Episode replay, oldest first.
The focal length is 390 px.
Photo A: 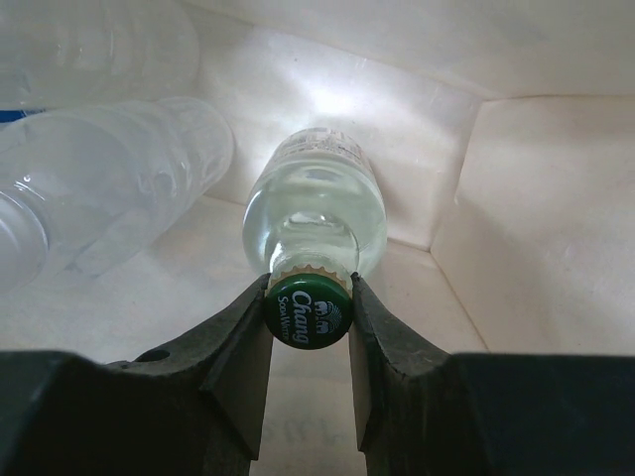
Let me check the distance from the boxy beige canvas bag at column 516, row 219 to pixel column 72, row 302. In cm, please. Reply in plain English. The distance separating the boxy beige canvas bag at column 516, row 219 and pixel column 72, row 302 is roughly 20.2cm.
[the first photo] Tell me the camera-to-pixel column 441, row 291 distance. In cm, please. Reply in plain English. Pixel column 441, row 291 lies at roughly 24.8cm from the camera.
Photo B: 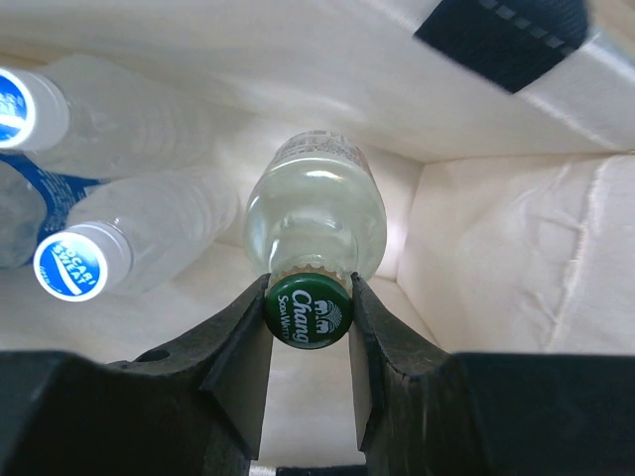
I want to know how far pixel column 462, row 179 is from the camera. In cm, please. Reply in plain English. The range from the camera to pixel column 462, row 179 is 25.2cm.
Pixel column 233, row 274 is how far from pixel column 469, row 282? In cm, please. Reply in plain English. The straight-line distance between pixel column 469, row 282 and pixel column 233, row 274 is 19.6cm.
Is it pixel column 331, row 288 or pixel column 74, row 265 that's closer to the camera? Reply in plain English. When pixel column 331, row 288 and pixel column 74, row 265 are compared by distance to the camera, the closer is pixel column 331, row 288.
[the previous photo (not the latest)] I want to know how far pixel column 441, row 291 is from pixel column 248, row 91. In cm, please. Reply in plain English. The vector from pixel column 441, row 291 to pixel column 248, row 91 has a length of 18.5cm.
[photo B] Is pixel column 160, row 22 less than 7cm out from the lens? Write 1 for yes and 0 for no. 0
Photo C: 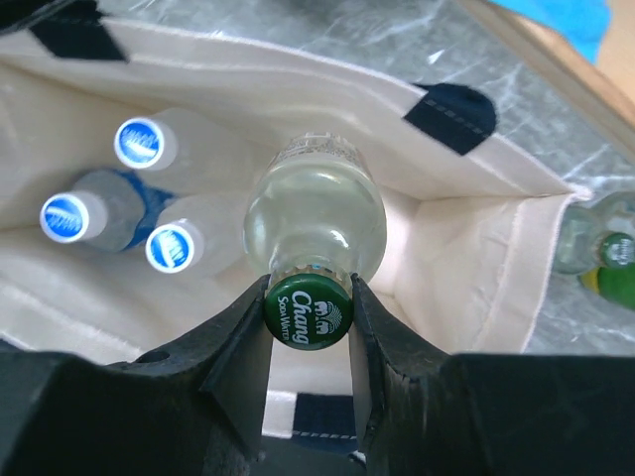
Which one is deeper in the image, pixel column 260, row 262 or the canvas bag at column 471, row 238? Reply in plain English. Of the canvas bag at column 471, row 238 and pixel column 260, row 262, the more distant from the viewpoint is the canvas bag at column 471, row 238.
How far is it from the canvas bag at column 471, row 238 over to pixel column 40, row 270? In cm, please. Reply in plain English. Between the canvas bag at column 471, row 238 and pixel column 40, row 270, the distance is 27.0cm.
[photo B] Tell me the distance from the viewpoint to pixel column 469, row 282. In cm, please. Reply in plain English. The distance between the lens and pixel column 469, row 282 is 20.0cm.
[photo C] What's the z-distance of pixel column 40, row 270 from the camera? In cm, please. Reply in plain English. From the lens, pixel column 40, row 270 is about 23.3cm away.
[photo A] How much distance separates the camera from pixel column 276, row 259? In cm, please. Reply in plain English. In camera coordinates, pixel column 276, row 259 has a depth of 15.3cm.
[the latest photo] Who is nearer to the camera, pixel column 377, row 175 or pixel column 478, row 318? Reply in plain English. Of the two, pixel column 377, row 175 and pixel column 478, row 318, the one nearest the camera is pixel column 478, row 318.
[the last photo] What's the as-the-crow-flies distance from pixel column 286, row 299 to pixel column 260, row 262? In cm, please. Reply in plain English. Pixel column 286, row 299 and pixel column 260, row 262 sit about 5.9cm from each other.
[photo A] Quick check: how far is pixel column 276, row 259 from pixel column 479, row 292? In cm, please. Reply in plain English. The distance separating pixel column 276, row 259 and pixel column 479, row 292 is roughly 11.6cm.
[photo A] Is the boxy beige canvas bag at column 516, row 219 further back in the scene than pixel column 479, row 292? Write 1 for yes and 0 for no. 0
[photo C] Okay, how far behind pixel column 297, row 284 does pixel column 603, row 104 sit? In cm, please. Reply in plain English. Seen from the camera, pixel column 603, row 104 lies further off than pixel column 297, row 284 by about 26.9cm.
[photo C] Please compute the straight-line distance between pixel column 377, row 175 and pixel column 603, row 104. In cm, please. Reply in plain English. Measured in 3D, the distance from pixel column 377, row 175 to pixel column 603, row 104 is 23.6cm.
